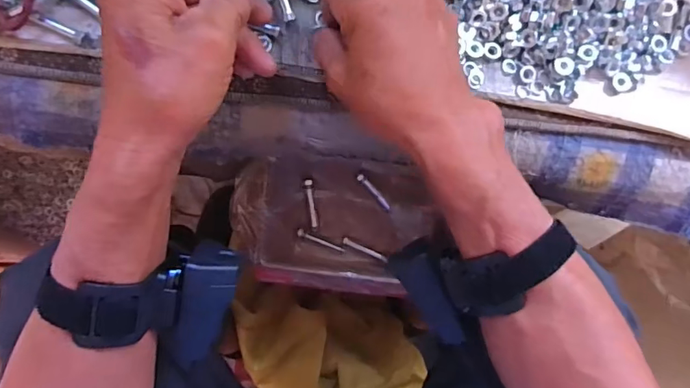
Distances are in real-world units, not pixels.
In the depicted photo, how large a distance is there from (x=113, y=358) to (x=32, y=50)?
0.206 metres

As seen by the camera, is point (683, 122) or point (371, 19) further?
point (683, 122)

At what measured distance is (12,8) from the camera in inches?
12.11

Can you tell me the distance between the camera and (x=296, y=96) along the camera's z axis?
34.2 centimetres

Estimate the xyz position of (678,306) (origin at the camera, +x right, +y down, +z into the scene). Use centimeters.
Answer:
(62.6, 21.1, 90.8)

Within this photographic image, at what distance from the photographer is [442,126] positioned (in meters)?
0.270

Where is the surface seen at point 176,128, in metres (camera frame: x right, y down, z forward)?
(-0.085, -0.033, 0.244)

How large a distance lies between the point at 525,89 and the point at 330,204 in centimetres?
25.1

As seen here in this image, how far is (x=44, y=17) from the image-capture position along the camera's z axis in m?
0.317

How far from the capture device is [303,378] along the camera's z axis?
2.174 ft

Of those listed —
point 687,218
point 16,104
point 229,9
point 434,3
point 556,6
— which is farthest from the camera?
point 687,218

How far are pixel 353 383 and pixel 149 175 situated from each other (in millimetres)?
500

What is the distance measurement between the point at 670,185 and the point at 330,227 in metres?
0.322

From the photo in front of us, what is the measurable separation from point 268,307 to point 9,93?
0.432 metres

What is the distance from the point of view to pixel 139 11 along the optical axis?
22.9cm

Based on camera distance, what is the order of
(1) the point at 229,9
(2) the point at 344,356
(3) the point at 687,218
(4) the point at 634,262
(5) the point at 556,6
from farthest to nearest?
(4) the point at 634,262 → (2) the point at 344,356 → (3) the point at 687,218 → (5) the point at 556,6 → (1) the point at 229,9

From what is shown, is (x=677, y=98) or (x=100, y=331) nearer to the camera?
(x=100, y=331)

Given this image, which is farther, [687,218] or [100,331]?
[687,218]

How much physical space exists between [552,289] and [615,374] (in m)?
0.059

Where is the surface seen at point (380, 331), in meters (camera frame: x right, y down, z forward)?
(0.056, 0.219, 0.770)

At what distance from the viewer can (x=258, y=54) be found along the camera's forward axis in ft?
0.945

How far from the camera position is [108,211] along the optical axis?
24.1cm

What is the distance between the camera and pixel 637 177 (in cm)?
39.0
